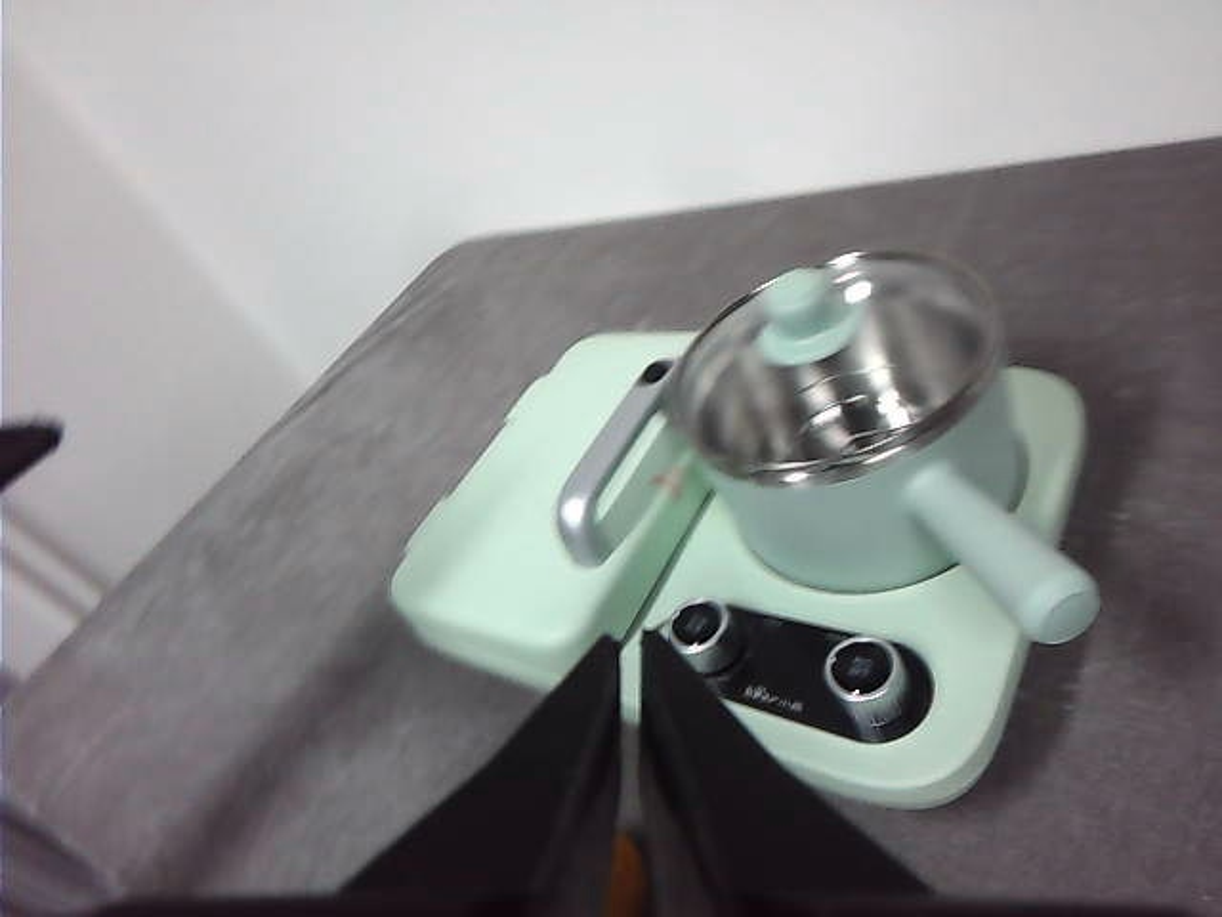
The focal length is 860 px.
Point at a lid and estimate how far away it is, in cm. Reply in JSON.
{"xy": [837, 367], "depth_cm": 40.5}
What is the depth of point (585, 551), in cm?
46.1
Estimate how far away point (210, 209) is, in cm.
138.9
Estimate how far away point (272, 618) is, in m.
0.71
